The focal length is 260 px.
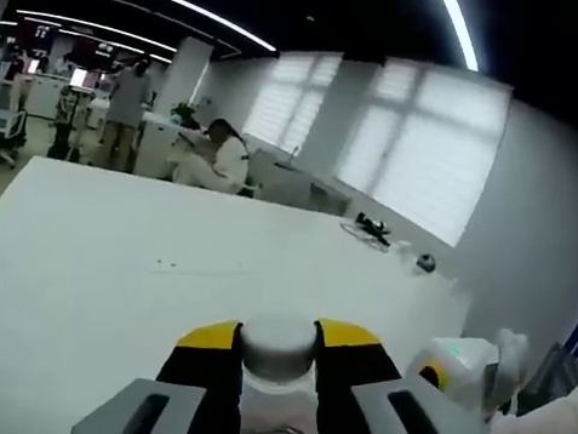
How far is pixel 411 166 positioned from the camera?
2528mm

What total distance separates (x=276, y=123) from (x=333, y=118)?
124.0cm

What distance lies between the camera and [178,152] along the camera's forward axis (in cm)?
341.5

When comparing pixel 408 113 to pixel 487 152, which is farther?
pixel 408 113

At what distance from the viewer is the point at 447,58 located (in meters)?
2.150

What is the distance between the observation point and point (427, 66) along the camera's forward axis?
7.759ft

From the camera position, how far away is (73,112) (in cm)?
231.9

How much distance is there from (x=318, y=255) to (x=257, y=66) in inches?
207.27

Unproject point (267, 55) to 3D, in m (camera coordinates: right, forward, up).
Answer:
(-0.440, 4.728, 3.484)

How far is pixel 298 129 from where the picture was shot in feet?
12.643

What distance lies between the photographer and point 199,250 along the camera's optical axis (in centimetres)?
68.4

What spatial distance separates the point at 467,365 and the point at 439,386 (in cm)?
2.2

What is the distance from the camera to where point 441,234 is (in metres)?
2.228

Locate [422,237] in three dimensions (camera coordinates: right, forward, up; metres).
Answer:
(1.366, 2.370, -0.211)

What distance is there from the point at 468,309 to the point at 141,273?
163.0cm

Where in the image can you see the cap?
(279, 338)

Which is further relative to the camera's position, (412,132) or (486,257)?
(412,132)

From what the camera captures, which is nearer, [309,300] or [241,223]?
[309,300]
